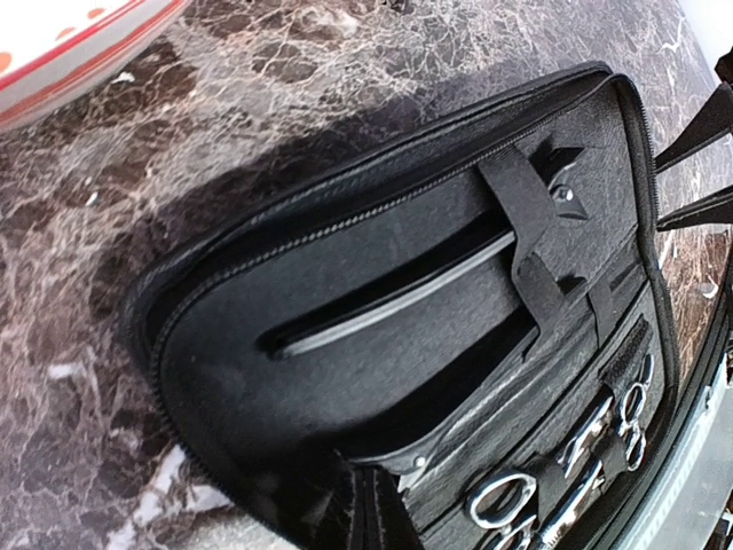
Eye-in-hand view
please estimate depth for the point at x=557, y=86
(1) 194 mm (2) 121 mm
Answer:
2
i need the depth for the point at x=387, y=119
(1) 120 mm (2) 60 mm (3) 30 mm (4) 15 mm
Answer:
1
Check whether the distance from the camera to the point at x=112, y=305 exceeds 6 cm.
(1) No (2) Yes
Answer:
2
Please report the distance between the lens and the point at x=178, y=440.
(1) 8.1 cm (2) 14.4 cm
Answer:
1
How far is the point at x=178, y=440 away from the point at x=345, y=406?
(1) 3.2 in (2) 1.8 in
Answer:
2
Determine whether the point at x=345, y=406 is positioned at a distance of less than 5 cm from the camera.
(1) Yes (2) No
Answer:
2
